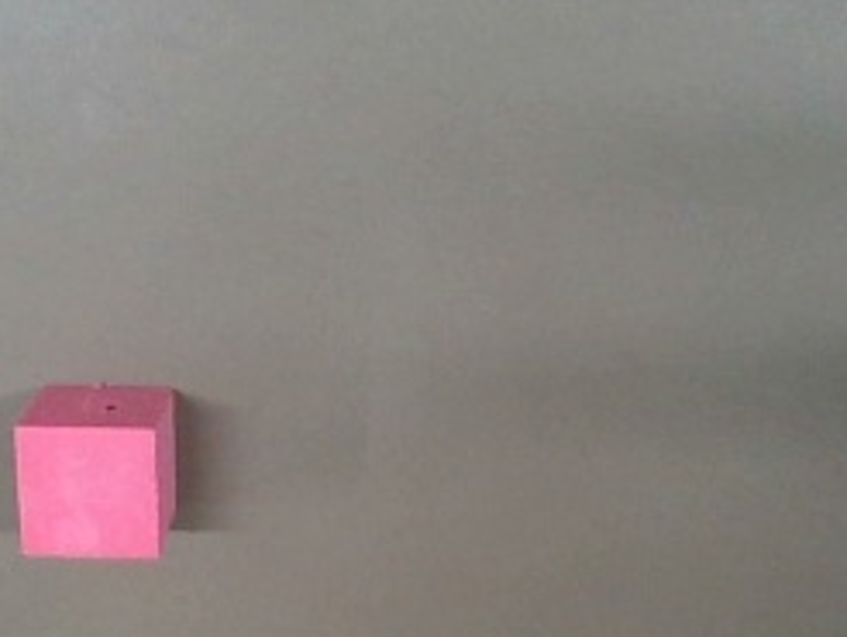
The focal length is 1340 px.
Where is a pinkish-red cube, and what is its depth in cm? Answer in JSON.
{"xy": [94, 445], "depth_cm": 55.8}
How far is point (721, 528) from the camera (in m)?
0.62
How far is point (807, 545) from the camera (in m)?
0.62
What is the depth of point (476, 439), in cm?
61.1
